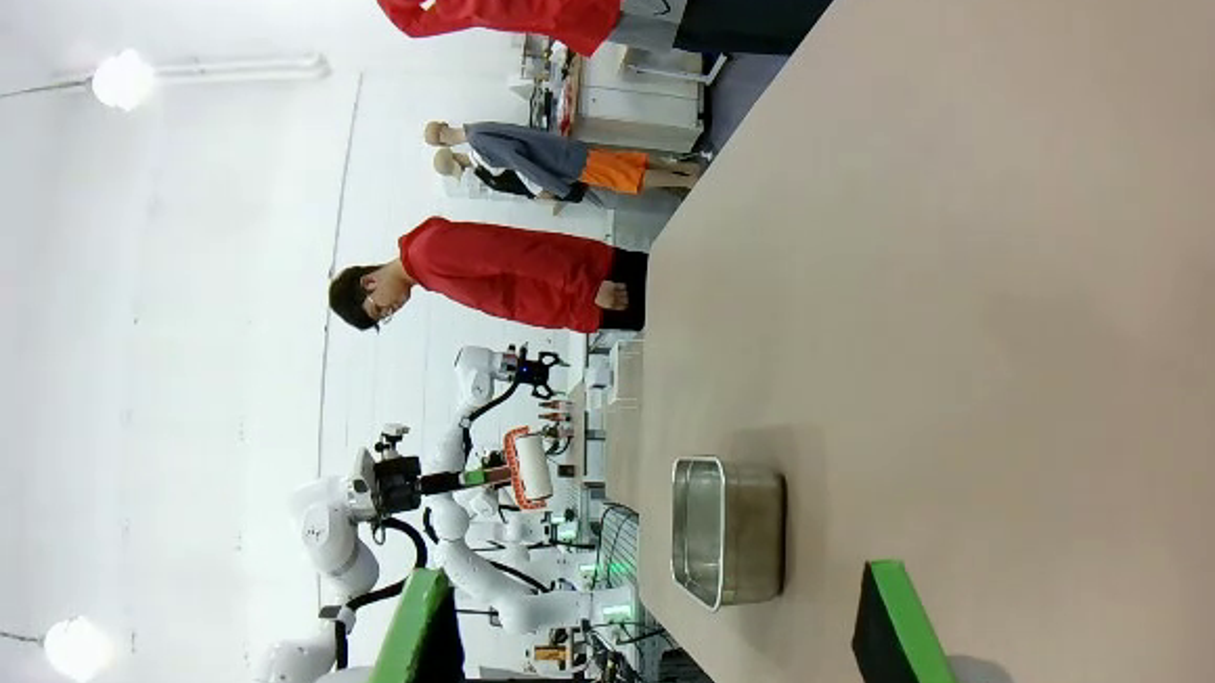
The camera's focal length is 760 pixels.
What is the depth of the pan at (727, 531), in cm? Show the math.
Physical size ~ 11.4 cm
Edge pixels: (729, 461), (729, 606)
Size in pixels = 606 - 461 = 145 px
Depth = focal length * physical size / size in pixels = 760 * 11.4 / 145 = 59.8 cm
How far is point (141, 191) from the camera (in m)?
3.996
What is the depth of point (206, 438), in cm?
401.3
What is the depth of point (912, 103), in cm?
42.7
